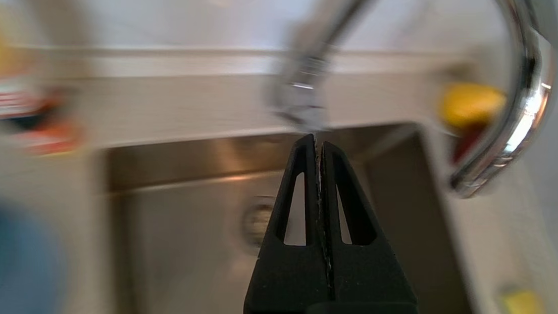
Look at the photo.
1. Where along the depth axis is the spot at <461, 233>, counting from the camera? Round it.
It's 53cm away.
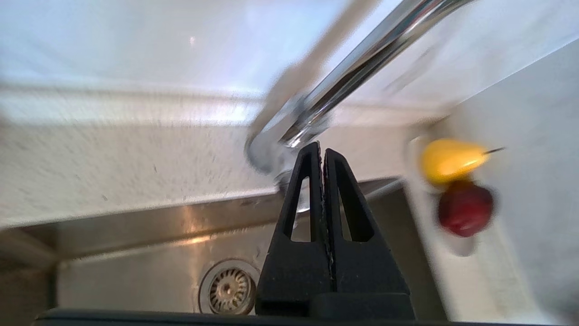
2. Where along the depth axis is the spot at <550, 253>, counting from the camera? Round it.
It's 43cm away.
